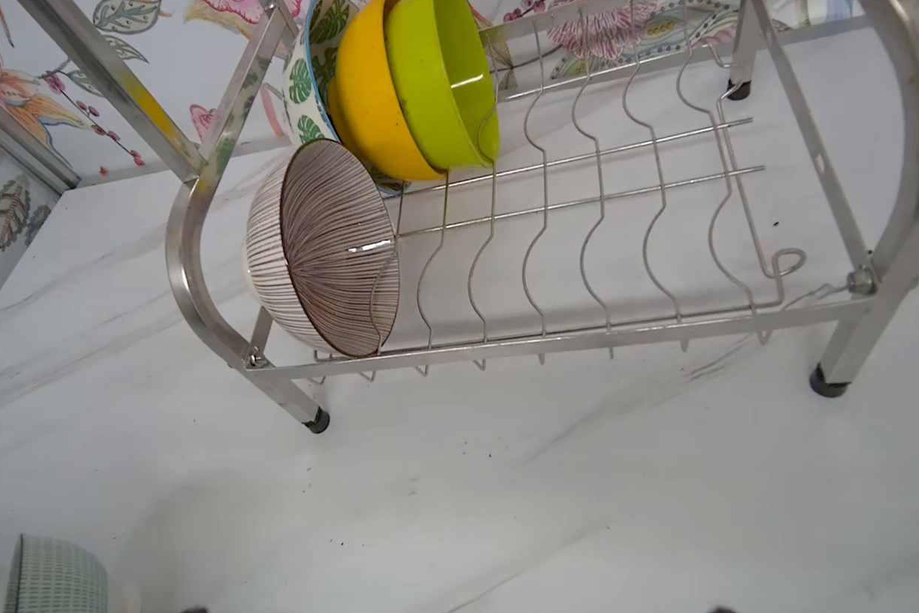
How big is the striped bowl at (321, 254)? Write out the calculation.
Actual size ~ 10.8 cm
Opposite edges: (321, 139), (321, 349)
Size in the image = 349 - 139 = 210 px
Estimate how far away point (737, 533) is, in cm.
24.5
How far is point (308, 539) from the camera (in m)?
0.316
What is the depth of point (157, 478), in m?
0.381
